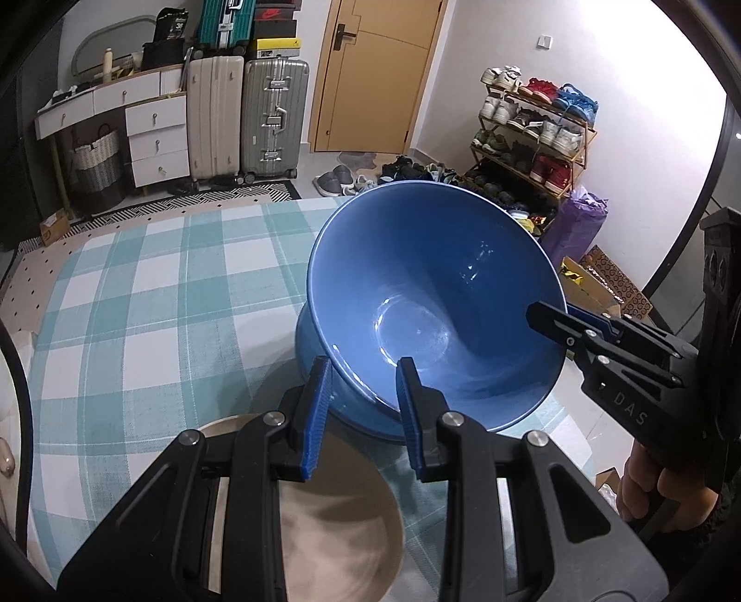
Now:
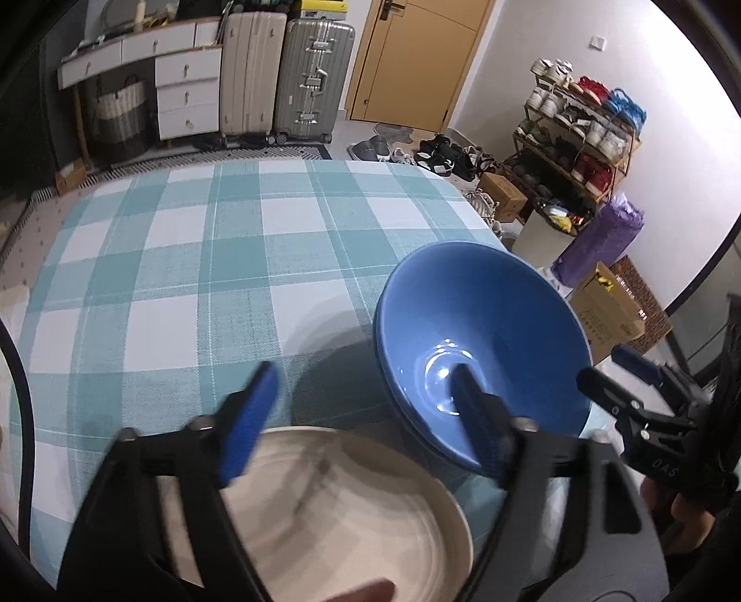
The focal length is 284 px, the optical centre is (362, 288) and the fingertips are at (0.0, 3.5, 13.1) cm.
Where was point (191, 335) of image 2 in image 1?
[174, 359]
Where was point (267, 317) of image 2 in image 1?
[231, 340]
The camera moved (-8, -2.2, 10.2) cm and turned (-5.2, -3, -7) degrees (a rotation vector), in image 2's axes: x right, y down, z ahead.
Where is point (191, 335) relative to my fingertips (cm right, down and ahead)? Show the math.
Same point in image 1: (174, 359)
Lens distortion: too large to triangulate
Estimated depth: about 25.4 cm
Right of the camera: about -17.8 cm
Down from the camera: about 4.9 cm
From the fingertips = (right, down, depth) - fingertips = (-17.8, 4.9, 25.4) - (0.0, 3.5, 13.1) = (-17.8, 1.4, 12.3) cm
Between the fingers? no
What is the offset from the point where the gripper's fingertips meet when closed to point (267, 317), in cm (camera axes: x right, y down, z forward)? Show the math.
Same point in image 1: (231, 340)
Lens distortion: too large to triangulate
Estimated depth: about 29.2 cm
Right of the camera: about -10.2 cm
Down from the camera: about 3.1 cm
From the fingertips = (right, down, depth) - fingertips = (-10.2, 3.1, 29.2) - (0.0, 3.5, 13.1) = (-10.2, -0.4, 16.1) cm
Between the fingers? no
